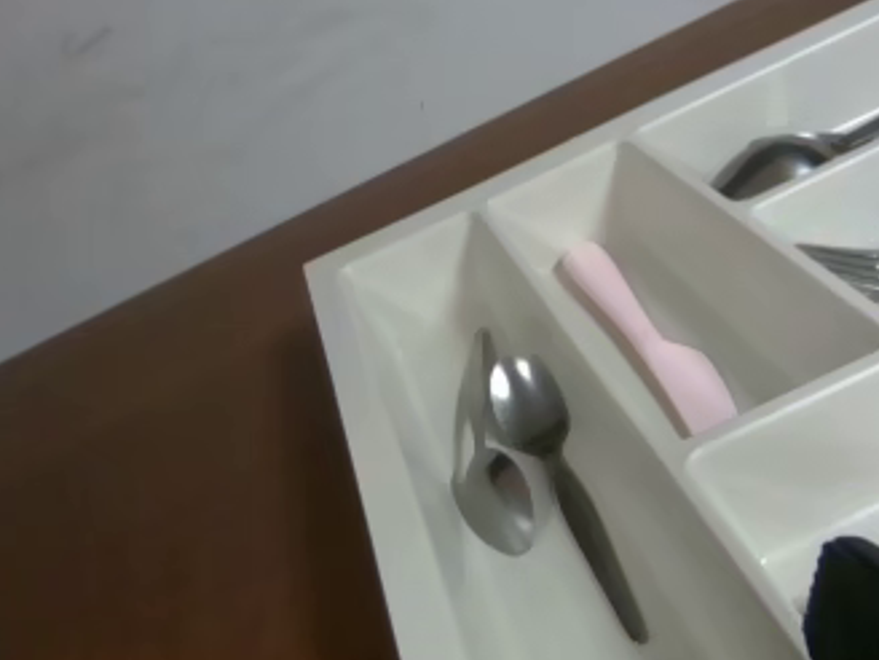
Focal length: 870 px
**Question:** So is the metal spoon seen at x=489, y=481 left of the fingers, or right of them?
**Answer:** right

**Question:** In this wrist-cam shot, is the slim stainless-steel cutlery handle seen at x=582, y=521 right of the fingers? (yes/no)
**Answer:** Yes.

**Question:** would 3.9 inches of forward travel leave the gripper short of the metal spoon seen at x=489, y=481
(yes/no)
**Answer:** Yes.

